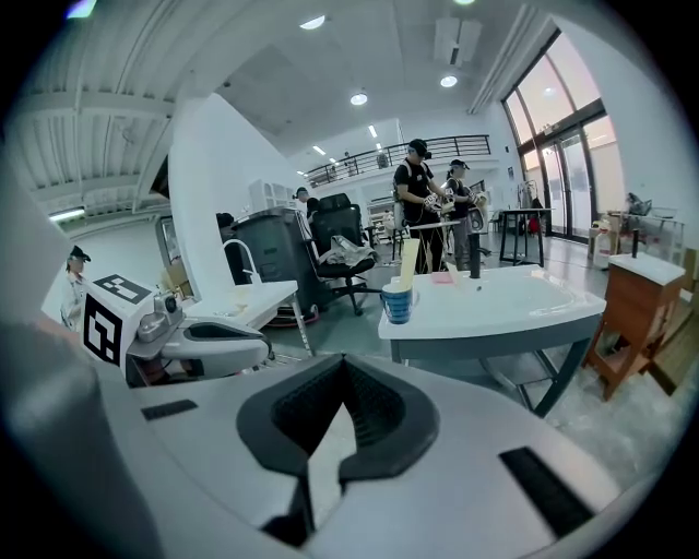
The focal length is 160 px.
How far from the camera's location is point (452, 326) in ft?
1.114

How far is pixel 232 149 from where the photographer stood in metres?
1.918

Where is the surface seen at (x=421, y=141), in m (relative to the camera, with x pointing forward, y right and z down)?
(1.298, 0.718, -1.344)

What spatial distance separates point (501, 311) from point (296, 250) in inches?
54.59

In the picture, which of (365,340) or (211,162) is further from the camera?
(211,162)

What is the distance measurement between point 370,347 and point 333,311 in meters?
0.640

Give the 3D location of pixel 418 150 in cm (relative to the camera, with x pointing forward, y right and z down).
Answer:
(130.2, 67.7, -122.3)

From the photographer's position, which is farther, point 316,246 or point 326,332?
point 316,246

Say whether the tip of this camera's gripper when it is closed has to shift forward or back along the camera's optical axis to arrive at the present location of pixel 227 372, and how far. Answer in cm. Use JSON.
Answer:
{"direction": "forward", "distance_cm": 2.1}

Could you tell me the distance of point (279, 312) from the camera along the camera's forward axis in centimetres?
138.5

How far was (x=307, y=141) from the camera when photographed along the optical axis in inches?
178.90

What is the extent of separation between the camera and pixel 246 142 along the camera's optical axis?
2.163 m

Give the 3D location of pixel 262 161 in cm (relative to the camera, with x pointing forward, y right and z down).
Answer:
(256.5, -164.1, -219.9)

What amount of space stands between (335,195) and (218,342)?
1.827 metres

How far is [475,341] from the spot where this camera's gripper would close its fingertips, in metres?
0.395

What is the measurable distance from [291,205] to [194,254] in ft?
8.195

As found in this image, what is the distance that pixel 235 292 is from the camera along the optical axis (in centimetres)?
105.0

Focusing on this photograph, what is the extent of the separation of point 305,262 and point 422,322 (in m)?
1.259

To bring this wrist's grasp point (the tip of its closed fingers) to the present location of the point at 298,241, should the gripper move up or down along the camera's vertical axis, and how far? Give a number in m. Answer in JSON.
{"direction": "up", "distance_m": 0.361}

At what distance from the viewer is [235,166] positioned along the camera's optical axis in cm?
202.1

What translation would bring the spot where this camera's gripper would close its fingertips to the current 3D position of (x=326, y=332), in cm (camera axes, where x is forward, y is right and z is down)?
(116.2, -17.5, 39.4)

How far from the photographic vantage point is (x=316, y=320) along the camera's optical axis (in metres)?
1.471

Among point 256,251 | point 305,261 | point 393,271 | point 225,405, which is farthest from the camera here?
point 393,271

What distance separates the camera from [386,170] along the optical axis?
4.945 meters

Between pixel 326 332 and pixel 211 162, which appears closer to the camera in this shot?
pixel 326 332

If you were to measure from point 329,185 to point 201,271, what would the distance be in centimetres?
543.5

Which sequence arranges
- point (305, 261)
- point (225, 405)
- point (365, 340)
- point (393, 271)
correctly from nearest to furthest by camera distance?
point (225, 405), point (365, 340), point (305, 261), point (393, 271)
